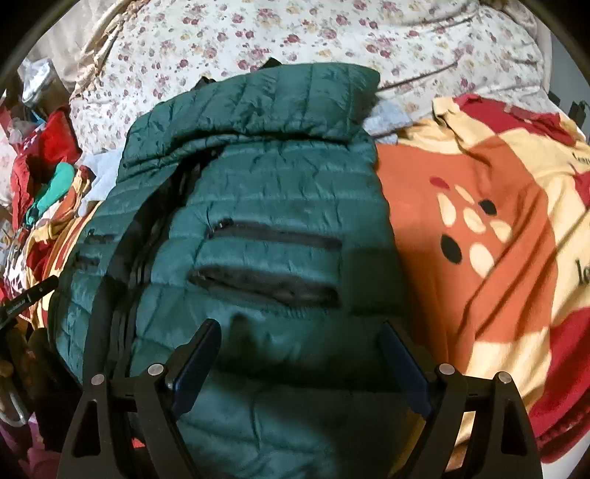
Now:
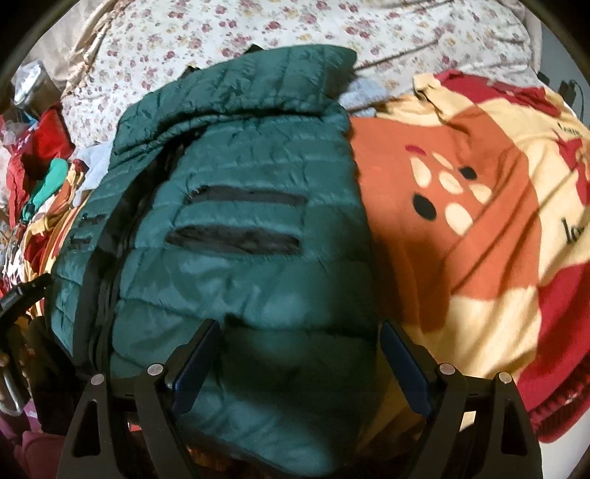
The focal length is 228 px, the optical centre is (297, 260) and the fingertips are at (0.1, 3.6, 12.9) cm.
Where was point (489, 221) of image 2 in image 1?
[509, 263]
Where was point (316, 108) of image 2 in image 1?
[343, 136]
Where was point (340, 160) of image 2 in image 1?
[372, 198]
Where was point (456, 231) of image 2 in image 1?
[479, 274]
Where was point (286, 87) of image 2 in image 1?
[312, 111]
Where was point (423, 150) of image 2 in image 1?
[446, 183]
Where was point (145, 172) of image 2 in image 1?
[158, 192]
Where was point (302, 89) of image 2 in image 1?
[330, 114]
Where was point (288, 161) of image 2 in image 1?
[320, 197]
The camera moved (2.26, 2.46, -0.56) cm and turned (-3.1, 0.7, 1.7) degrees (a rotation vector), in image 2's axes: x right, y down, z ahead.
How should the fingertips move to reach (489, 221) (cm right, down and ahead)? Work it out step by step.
Same point in image 1: (509, 263)
Lens distortion: too large to triangulate
Estimated depth ≈ 15.1 cm
Right of the camera ≈ 17.6 cm
Down from the camera ≈ -3.6 cm
From the fingertips = (right, down, depth) - fingertips = (17.6, -3.6, 15.1) - (0.1, 3.6, 12.9) = (17.5, -7.2, 2.2) cm
Would closing now pinch that exact spot? no
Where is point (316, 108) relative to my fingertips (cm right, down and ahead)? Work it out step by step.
Same point in image 1: (343, 136)
Lens distortion: too large to triangulate
Estimated depth ≈ 22.1 cm
Right of the camera ≈ 2.2 cm
Down from the camera ≈ -17.7 cm
From the fingertips = (right, down, depth) - fingertips = (2.2, -17.7, 22.1) - (0.1, 3.6, 12.9) = (2.1, -21.3, 9.2) cm
Would closing now pinch that exact spot? no
